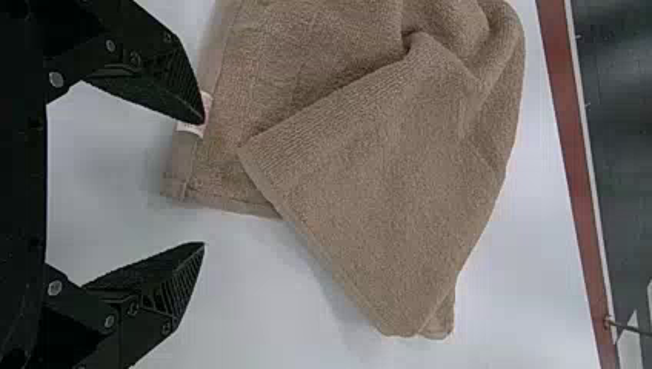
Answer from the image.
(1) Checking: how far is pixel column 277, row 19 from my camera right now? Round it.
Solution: Approximately 22 cm.
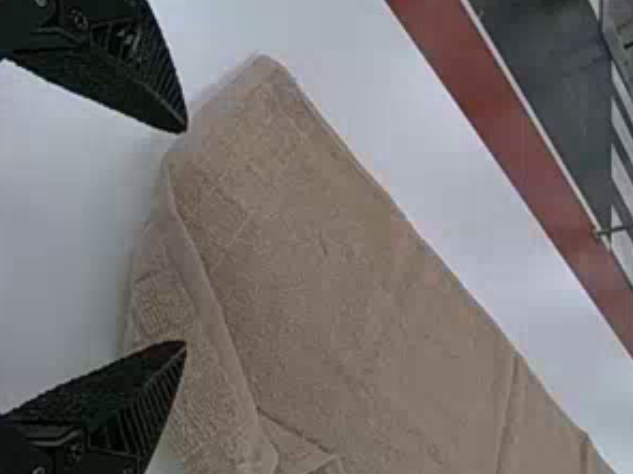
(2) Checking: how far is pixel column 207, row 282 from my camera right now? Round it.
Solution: Approximately 27 cm.
